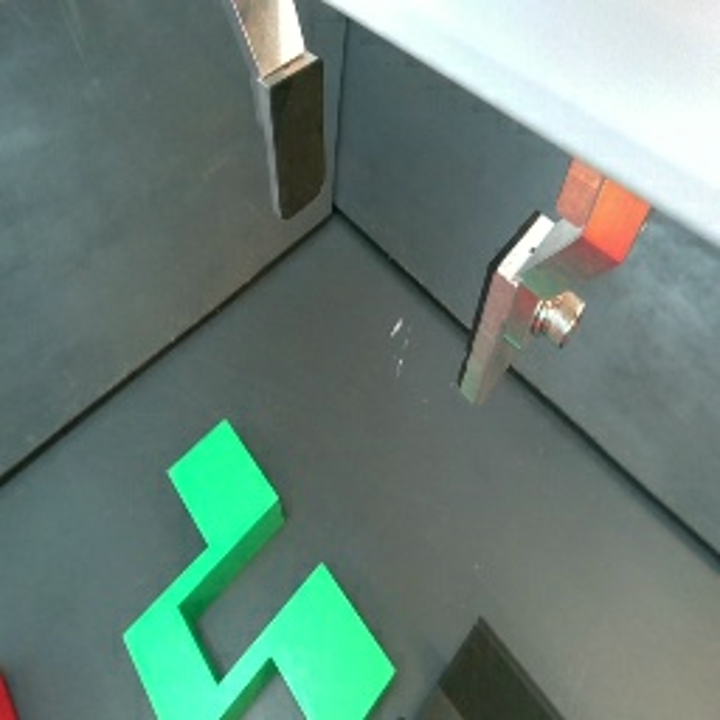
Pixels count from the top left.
distance camera to the spot at 622,639: 26.6 cm
distance camera to the spot at 125,310: 33.8 cm
distance camera to the spot at 296,653: 23.3 cm
